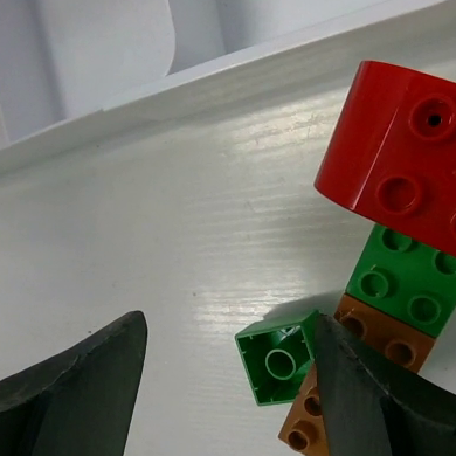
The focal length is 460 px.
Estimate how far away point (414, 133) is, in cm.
9.8
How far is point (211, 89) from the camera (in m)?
0.167
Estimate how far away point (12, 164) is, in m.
0.244
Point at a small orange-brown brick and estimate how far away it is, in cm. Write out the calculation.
Pixel: (407, 346)
Endpoints: (337, 311), (427, 356)
Apparent span = √((427 − 337)² + (356 − 311)²) = 101 px
Physical span ≈ 2.9 cm
Depth = focal length × physical span ÷ apparent span = 460 × 2.9 ÷ 101 = 13.2 cm
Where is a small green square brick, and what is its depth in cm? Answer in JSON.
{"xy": [275, 346], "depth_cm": 18.9}
